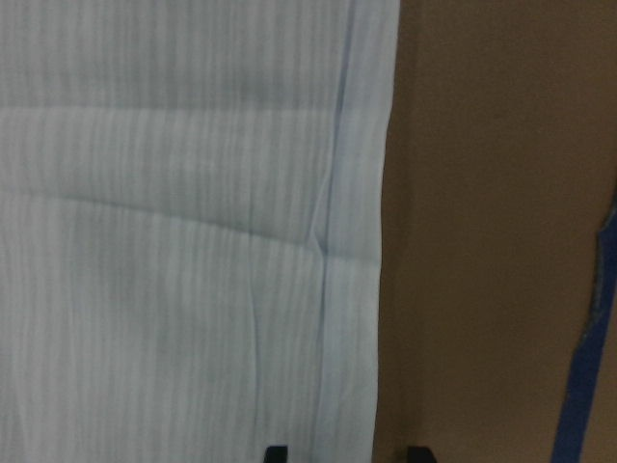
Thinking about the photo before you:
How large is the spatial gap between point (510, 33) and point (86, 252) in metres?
0.152

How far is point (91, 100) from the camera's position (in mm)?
141

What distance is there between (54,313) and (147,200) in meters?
0.051

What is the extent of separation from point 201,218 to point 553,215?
0.376ft

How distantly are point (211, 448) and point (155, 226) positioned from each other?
0.079m

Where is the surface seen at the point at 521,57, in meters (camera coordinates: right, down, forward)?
(0.066, -0.054, 0.139)

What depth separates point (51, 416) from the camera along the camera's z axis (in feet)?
0.507

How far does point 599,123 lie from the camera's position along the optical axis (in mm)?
141

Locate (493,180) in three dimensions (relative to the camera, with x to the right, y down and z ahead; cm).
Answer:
(5.9, -1.6, 14.4)

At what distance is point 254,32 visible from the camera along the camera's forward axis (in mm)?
138

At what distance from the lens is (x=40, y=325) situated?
15.0cm

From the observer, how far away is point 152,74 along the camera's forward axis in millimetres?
140

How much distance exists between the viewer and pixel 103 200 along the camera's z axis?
0.145 metres

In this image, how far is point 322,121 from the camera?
0.141 m

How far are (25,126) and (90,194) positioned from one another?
2.9 centimetres

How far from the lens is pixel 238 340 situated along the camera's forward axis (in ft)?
0.492

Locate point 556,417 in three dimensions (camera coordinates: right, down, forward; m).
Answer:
(0.085, 0.065, 0.154)

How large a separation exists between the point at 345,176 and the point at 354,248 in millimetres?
24
